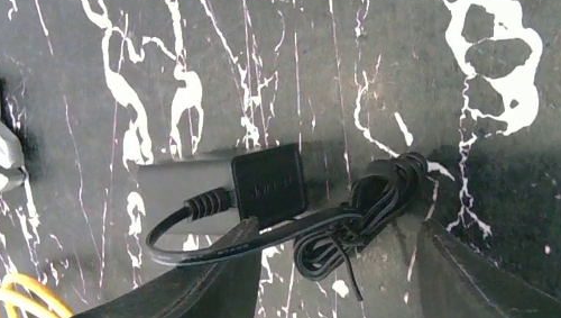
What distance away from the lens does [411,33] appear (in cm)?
14.3

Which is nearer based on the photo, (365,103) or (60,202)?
(365,103)

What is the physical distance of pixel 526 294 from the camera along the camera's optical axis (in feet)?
0.27

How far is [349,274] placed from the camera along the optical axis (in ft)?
0.56

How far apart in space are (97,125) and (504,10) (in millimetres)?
202

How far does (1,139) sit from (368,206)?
239mm

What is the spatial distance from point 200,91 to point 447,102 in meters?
0.10

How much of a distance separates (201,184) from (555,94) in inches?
4.31

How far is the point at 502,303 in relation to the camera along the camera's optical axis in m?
0.08

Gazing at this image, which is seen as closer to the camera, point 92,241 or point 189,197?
point 189,197

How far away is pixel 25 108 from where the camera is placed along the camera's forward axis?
0.988 ft

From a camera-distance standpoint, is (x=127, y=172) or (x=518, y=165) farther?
(x=127, y=172)

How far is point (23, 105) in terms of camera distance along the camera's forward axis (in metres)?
0.30

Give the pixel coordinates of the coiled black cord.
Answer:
(373, 202)

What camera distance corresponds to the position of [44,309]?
0.27 metres

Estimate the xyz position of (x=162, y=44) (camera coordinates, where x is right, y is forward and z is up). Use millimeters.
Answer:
(-49, 215, 48)

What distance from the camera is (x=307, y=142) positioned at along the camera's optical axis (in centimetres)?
17.5

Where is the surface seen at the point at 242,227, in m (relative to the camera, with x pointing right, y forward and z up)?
(-0.010, 0.138, -0.019)
